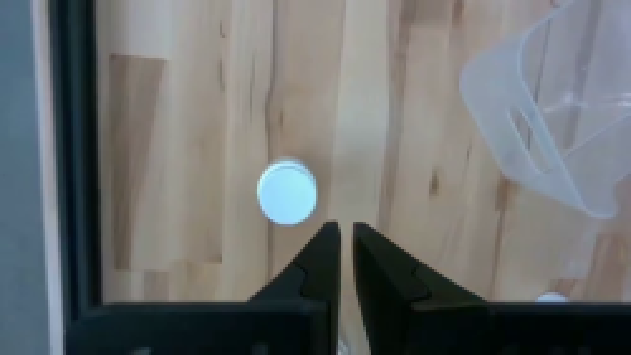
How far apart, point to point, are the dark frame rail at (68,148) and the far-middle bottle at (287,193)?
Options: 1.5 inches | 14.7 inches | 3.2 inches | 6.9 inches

6.9 inches

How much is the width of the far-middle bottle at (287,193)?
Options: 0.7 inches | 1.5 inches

1.5 inches

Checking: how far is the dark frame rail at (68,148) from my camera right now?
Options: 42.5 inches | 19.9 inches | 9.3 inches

9.3 inches

